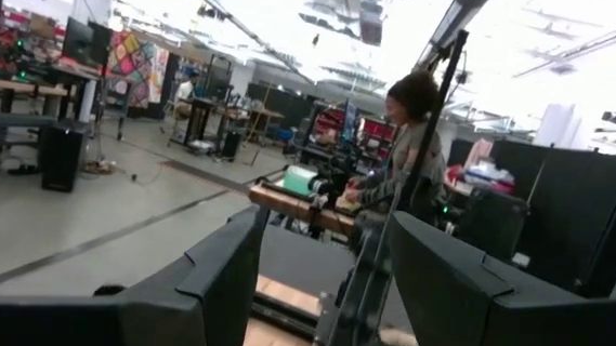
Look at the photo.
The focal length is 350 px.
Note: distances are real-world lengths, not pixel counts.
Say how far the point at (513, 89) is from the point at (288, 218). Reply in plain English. 4.40 m
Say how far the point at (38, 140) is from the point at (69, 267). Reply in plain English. 1.90 m
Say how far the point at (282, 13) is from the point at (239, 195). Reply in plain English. 2.94 m
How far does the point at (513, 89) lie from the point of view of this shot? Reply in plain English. I'd say 4.87 m.
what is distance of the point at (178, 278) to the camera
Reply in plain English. 0.06 m or so.
